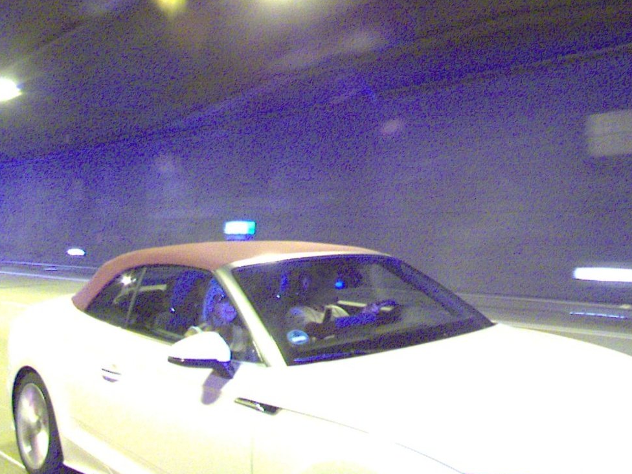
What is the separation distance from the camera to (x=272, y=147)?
1649 centimetres

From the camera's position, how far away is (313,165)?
50.4ft

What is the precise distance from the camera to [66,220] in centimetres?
2528

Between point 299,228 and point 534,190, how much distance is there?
6.33 meters

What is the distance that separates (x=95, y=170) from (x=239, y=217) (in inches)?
340

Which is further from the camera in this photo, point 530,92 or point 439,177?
point 439,177

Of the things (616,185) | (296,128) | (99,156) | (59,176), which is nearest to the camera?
(616,185)

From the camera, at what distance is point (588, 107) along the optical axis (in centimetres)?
1026

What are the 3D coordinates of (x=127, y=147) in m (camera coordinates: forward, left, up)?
(22.17, 6.13, 2.89)

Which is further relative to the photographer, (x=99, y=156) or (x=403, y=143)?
(x=99, y=156)

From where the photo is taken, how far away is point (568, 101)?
10539 mm

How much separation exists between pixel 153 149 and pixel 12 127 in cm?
503

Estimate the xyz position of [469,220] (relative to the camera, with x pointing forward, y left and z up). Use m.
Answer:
(12.00, -2.94, 0.30)

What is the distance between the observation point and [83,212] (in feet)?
79.9

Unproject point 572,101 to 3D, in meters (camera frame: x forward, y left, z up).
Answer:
(10.48, -4.36, 2.24)

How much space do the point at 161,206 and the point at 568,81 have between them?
529 inches

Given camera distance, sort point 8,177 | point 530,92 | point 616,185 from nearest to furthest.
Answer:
1. point 616,185
2. point 530,92
3. point 8,177

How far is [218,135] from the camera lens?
59.9 ft

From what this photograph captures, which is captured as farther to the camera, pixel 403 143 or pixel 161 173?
pixel 161 173

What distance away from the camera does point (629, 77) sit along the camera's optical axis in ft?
32.0

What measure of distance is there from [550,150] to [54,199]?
2079 centimetres

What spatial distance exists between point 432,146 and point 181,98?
8.03 metres

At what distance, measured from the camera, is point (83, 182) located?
24296 millimetres
